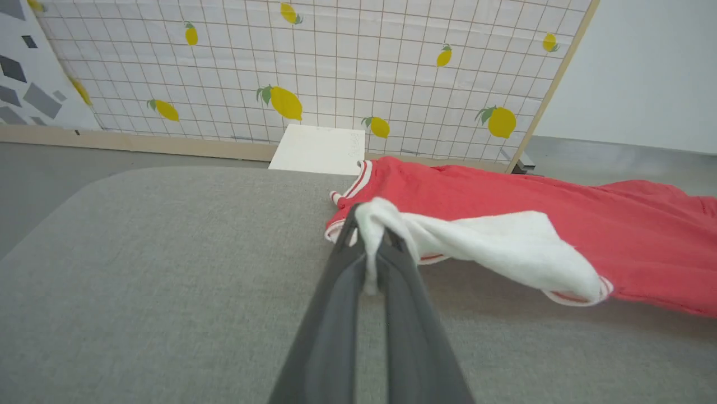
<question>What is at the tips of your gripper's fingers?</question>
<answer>White fabric</answer>
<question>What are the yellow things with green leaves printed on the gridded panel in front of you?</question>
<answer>Lemons</answer>
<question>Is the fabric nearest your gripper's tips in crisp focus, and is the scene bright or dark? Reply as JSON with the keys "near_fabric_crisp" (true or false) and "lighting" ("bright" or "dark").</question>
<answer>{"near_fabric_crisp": false, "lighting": "bright"}</answer>
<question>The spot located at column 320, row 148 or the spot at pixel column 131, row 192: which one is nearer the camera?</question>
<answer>spot at pixel column 131, row 192</answer>
